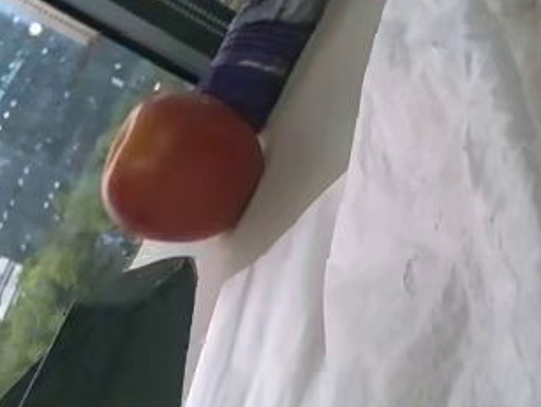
Input: Let me know the depth of the surface at column 420, row 263.
Output: 14.8 centimeters
Input: What is the true 3D distance from the surface at column 281, row 321 to the surface at column 420, row 263?
Output: 13.7 centimeters
Input: what depth is the surface at column 520, row 161 at
Output: 13.2 centimeters
Input: How far from the camera would you say the surface at column 340, row 224 is?
Output: 19.7 centimeters
Input: Which is closest to the camera between the surface at column 337, row 379 and the surface at column 437, row 305?
Output: The surface at column 437, row 305
Input: Which is at a greater distance from the camera, the surface at column 245, row 272 or the surface at column 281, row 321?
Output: The surface at column 245, row 272
Input: Not the pixel distance, the real one: how far is the surface at column 340, row 224 from the surface at column 520, row 161?
Output: 7.2 centimeters
